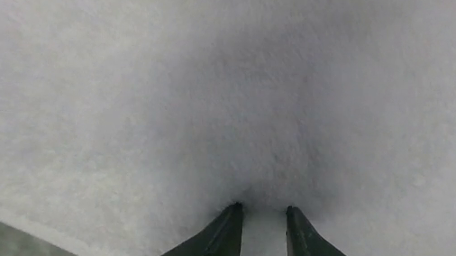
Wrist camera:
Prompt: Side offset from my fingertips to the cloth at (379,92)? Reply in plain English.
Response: Seen from the wrist camera, the cloth is offset from the fingertips by 45 mm right.

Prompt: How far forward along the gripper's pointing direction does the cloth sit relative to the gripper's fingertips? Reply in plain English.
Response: Only counting the approach direction, the cloth is forward of the fingertip plane by 30 mm.

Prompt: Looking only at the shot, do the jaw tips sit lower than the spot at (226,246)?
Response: No.

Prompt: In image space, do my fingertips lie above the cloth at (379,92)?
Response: No.

